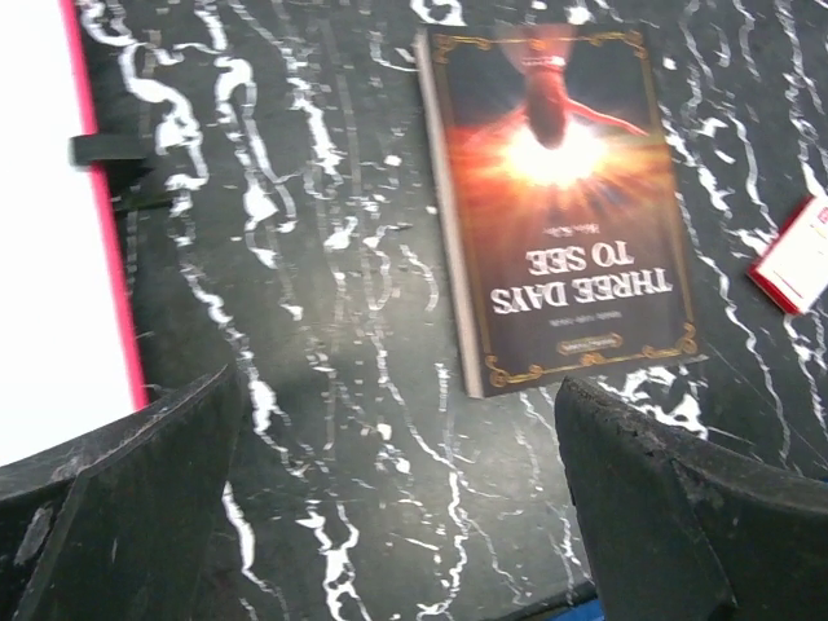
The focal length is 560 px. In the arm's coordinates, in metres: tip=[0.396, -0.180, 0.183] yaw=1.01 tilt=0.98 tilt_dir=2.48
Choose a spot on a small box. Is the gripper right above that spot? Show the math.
Small box: at (795, 271)
Where the gripper would land: (355, 375)
Gap right in the picture ≈ 0.267 m
Gap up in the picture ≈ 0.064 m
Picture right, in the arm's axes = (cos(yaw), sin(yaw)) = (cos(1.01), sin(1.01)) = (0.532, 0.847)
Picture up, in the arm's axes = (-sin(yaw), cos(yaw)) = (-0.847, 0.532)
Move = gap right × picture right + gap up × picture up = 0.267 × (0.532, 0.847) + 0.064 × (-0.847, 0.532) = (0.088, 0.260) m
New position = tip + move = (0.396, -0.180) + (0.088, 0.260) = (0.484, 0.080) m
Length of the move = √(0.088² + 0.260²) = 0.274 m
Lined up (within 0.02 m)? 0.274 ≥ 0.02, so no
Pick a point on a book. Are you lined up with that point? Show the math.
Book: at (551, 155)
Where the gripper would land: (355, 375)
Gap right in the picture ≈ 0.111 m
Gap up in the picture ≈ 0.126 m
Picture right, in the arm's axes = (cos(yaw), sin(yaw)) = (cos(1.01), sin(1.01)) = (0.532, 0.847)
Picture up, in the arm's axes = (-sin(yaw), cos(yaw)) = (-0.847, 0.532)
Move = gap right × picture right + gap up × picture up = 0.111 × (0.532, 0.847) + 0.126 × (-0.847, 0.532) = (-0.048, 0.161) m
New position = tip + move = (0.396, -0.180) + (-0.048, 0.161) = (0.348, -0.019) m
Length of the move = √((-0.048)² + 0.161²) = 0.168 m
Lined up (within 0.02 m)? 0.168 ≥ 0.02, so no
